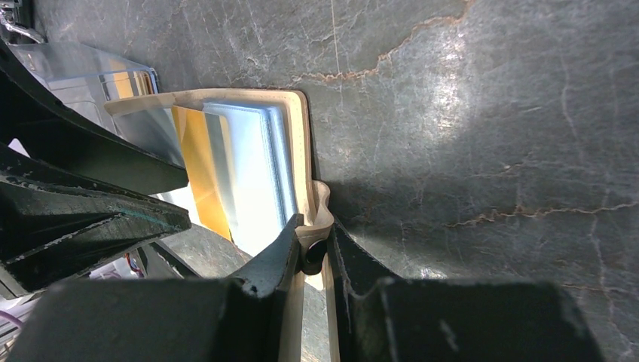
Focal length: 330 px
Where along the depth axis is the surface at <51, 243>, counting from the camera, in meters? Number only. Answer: 0.153
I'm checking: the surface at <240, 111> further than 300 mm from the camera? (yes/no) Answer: no
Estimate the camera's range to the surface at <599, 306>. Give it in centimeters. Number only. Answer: 8.7
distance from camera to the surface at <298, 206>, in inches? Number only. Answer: 6.1
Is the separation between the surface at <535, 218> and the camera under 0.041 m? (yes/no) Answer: no
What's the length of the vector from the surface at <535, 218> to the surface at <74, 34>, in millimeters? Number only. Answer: 433
